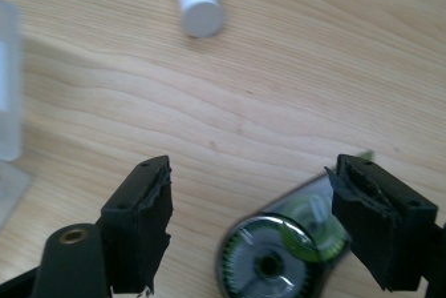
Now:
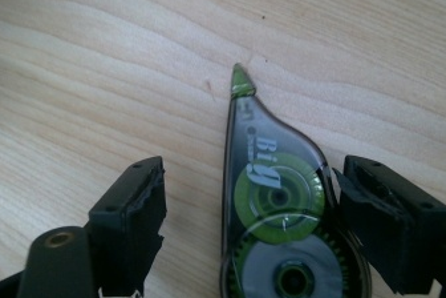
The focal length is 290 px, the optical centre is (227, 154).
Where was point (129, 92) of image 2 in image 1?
[153, 153]
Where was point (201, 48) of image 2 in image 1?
[205, 117]
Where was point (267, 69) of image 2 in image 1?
[255, 130]
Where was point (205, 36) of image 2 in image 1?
[207, 108]
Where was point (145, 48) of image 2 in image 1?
[163, 120]
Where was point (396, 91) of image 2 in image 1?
[350, 139]
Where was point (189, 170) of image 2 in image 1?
[202, 209]
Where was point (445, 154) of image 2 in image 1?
hidden
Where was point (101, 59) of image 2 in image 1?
[131, 129]
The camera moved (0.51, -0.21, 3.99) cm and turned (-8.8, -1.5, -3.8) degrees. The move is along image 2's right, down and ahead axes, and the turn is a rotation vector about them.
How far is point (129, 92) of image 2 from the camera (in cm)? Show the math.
Match in image 1: (153, 153)
Lens distortion: small
Corrected for the turn = (153, 153) rotated by (8.8, 1.5, 3.8) degrees = (162, 104)
Parallax in x = 162 - 129 = 33 px
Pixels from centre = 162 - 227 = -65 px
Depth = (focal length · move right - pixels from centre · move ahead) / parallax = (290 · 0.51 - (-65) · 3.99) / 33 = (147.9 - (-259.35)) / 33 = 407.25 / 33 = 12.3 cm
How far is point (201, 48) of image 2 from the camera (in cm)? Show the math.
Match in image 1: (205, 117)
Lens distortion: small
Corrected for the turn = (205, 117) rotated by (8.8, 1.5, 3.8) degrees = (216, 69)
Parallax in y = 69 - 48 = 21 px
Pixels from centre = 69 - 154 = -85 px
Depth = (focal length · move down - pixels from centre · move ahead) / parallax = (290 · (-0.21) - (-85) · 3.99) / 21 = (-60.9 - (-339.15)) / 21 = 278.25 / 21 = 13.2 cm
